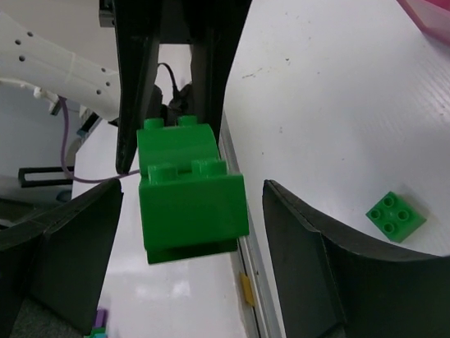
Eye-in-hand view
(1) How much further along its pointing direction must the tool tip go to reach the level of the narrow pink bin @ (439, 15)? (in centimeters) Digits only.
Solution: 15.4
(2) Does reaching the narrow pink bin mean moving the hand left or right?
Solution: right
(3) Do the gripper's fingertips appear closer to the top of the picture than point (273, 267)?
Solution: yes
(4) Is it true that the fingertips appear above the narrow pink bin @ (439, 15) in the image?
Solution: no
